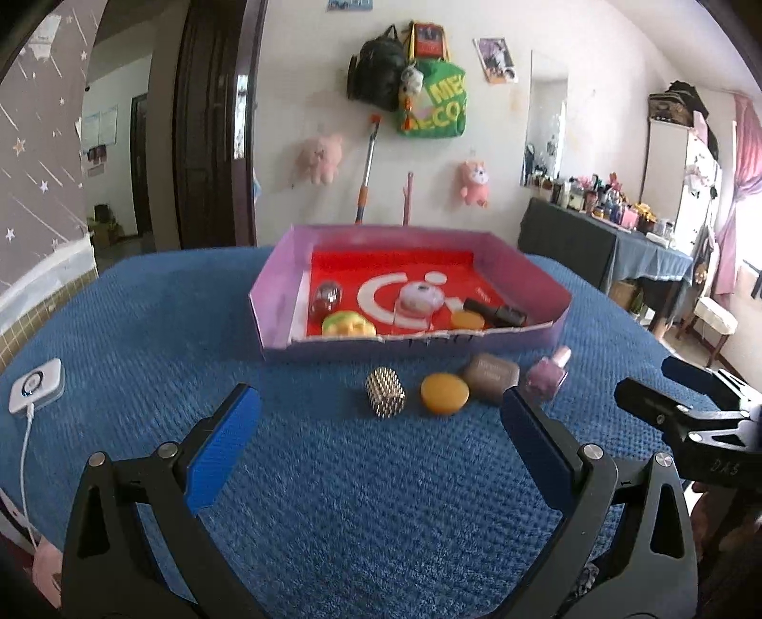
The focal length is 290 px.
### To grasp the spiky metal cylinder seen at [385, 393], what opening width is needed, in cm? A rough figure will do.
The spiky metal cylinder seen at [385, 393]: about 3 centimetres.

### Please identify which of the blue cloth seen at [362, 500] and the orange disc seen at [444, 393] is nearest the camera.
The blue cloth is nearer.

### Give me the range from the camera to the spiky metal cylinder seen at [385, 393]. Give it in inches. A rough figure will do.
Looks like 8 inches.

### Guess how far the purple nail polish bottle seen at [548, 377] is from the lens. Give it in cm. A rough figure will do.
22 centimetres or so.

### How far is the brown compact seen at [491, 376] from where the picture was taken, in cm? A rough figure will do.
The depth is 23 centimetres.

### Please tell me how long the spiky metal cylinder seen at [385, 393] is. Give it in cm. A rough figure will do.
Looks like 4 centimetres.

